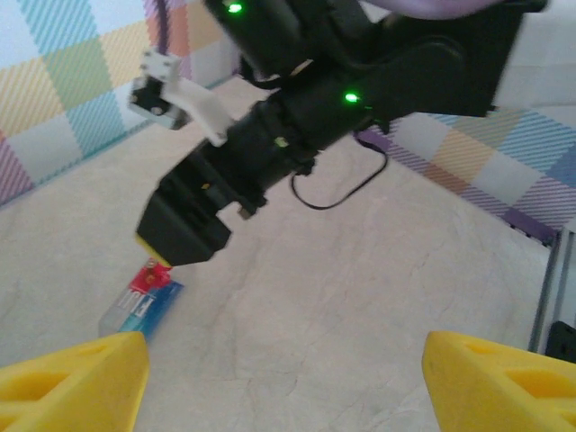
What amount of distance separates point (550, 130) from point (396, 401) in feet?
1.604

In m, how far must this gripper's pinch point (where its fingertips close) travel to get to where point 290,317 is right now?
0.383

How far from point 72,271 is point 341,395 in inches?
14.76

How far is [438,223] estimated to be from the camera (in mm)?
603

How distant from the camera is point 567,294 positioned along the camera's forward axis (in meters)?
0.547

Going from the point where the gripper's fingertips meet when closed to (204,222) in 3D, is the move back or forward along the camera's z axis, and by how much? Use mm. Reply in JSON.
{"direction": "forward", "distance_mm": 147}

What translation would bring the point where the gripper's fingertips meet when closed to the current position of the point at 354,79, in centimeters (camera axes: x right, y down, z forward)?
(3.9, -11.1, 10.2)

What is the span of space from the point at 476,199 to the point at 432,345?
717 mm

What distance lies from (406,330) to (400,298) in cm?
4.7

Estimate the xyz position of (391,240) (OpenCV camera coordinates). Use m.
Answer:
(0.175, 0.038, 0.566)

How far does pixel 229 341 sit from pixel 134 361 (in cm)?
36.8

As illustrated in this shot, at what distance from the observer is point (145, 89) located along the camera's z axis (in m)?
0.238

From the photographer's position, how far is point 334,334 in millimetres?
457

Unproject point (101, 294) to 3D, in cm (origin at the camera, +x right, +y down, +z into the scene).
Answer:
(-23.1, 9.9, 44.7)

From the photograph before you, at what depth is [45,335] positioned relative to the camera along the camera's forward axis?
16.06 inches

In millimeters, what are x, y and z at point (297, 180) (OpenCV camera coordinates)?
(25, -64, 618)

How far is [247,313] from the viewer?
45.8 cm

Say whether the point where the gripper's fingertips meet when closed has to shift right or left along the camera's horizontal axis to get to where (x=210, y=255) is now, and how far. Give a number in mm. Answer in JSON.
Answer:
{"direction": "left", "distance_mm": 50}

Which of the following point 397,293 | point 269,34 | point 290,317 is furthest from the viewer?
point 397,293

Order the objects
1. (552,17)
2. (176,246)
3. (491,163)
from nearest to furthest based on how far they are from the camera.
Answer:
(552,17)
(176,246)
(491,163)

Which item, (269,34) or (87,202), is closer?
(269,34)

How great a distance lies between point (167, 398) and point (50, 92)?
1.455 feet

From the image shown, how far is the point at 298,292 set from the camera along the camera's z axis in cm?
48.7

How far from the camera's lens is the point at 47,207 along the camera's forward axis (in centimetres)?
51.4

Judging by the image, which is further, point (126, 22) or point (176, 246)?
point (126, 22)

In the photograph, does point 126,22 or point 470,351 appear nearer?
point 470,351

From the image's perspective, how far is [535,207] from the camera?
0.647m
